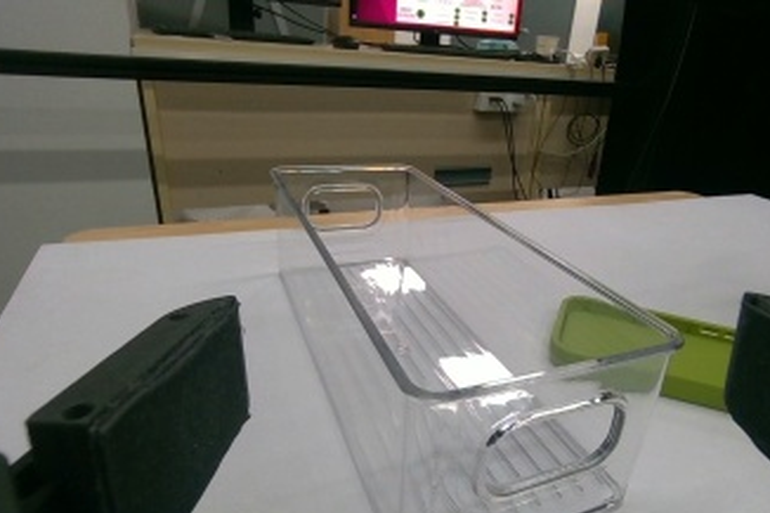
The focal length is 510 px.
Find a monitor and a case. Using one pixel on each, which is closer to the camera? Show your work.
Monitor: at (466, 24), depth ≈ 184.0 cm
Case: at (494, 431), depth ≈ 14.5 cm
Compare the depths: 14.5 < 184.0
Closer: case
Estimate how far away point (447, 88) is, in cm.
121.9
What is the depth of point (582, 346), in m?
0.22
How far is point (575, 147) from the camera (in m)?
1.87
